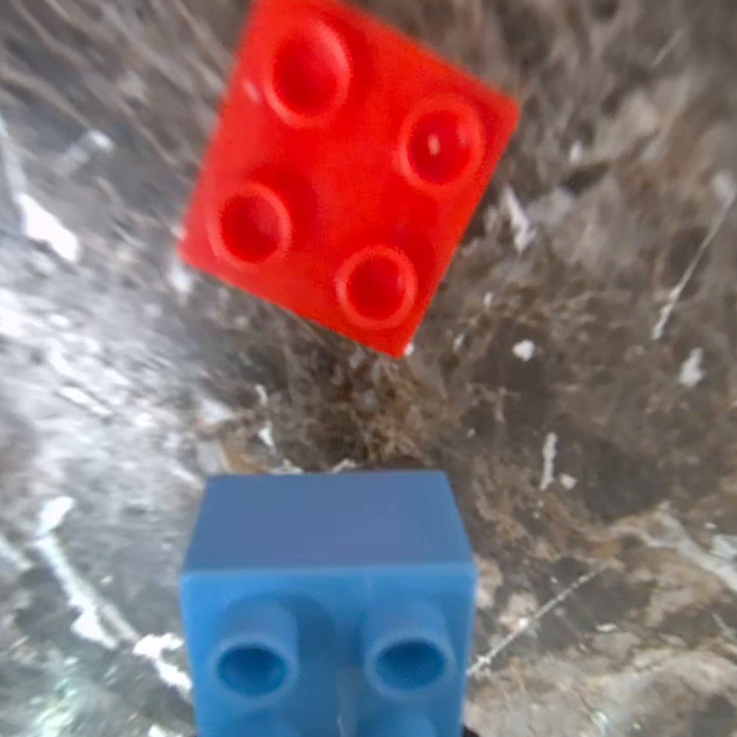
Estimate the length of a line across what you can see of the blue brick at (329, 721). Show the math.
True size ≈ 3.1 cm
Edge pixels: (198, 725), (461, 718)
Apparent size = √((461 − 198)² + (725 − 718)²) = 263 px
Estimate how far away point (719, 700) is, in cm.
13.7
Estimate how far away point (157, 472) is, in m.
0.109
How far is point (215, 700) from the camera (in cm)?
7.2
